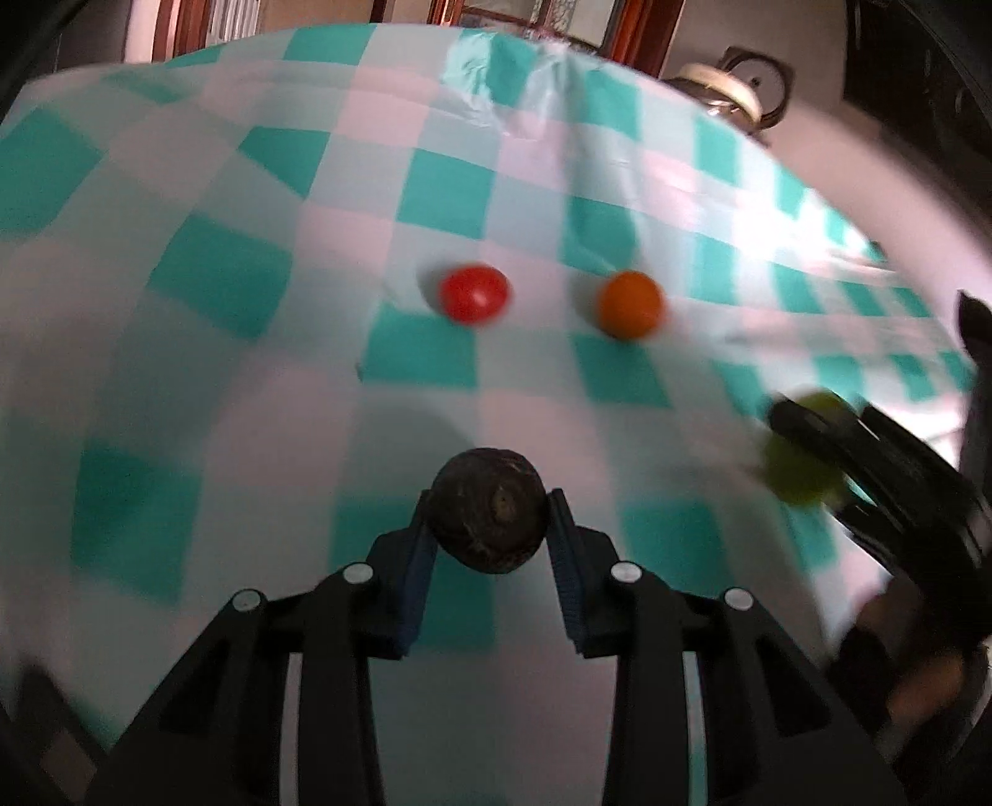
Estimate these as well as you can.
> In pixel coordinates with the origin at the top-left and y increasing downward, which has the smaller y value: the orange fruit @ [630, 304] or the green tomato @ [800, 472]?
the orange fruit
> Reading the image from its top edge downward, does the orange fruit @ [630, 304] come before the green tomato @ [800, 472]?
yes
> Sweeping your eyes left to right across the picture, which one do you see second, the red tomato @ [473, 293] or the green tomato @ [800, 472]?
the green tomato
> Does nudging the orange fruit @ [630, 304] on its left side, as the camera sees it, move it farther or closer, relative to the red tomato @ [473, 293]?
farther
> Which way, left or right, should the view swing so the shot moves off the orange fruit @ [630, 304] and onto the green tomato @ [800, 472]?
right
